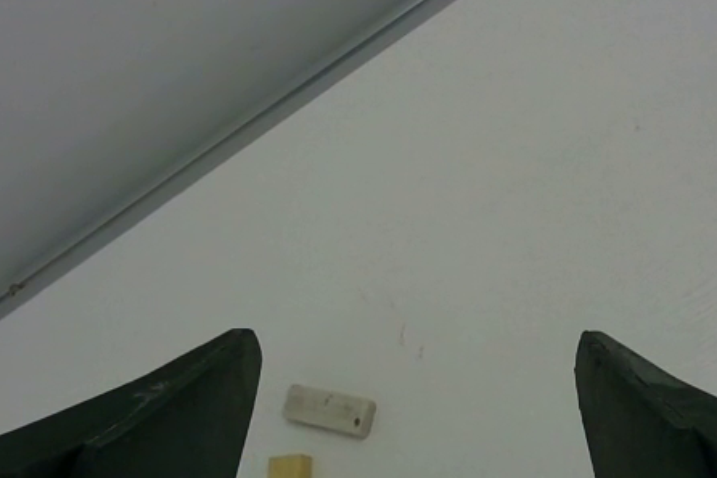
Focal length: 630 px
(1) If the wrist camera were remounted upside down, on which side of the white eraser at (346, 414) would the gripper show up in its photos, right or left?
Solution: left
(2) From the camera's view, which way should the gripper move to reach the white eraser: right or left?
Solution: left
